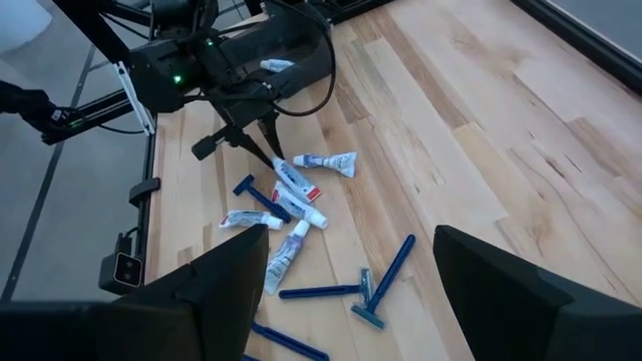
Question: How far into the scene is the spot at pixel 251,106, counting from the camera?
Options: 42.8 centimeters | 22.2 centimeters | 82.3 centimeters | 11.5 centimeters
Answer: 42.8 centimeters

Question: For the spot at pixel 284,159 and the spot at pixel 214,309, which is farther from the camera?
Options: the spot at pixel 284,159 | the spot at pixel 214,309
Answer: the spot at pixel 284,159

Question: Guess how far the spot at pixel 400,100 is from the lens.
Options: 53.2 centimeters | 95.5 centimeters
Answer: 53.2 centimeters

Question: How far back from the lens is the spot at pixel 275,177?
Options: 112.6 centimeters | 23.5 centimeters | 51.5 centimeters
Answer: 51.5 centimeters

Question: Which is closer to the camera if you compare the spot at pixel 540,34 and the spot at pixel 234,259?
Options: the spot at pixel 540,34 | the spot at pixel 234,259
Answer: the spot at pixel 234,259

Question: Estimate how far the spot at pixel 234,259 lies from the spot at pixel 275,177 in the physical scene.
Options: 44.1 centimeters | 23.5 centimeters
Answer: 44.1 centimeters

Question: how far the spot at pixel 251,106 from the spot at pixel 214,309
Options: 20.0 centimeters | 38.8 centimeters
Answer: 38.8 centimeters

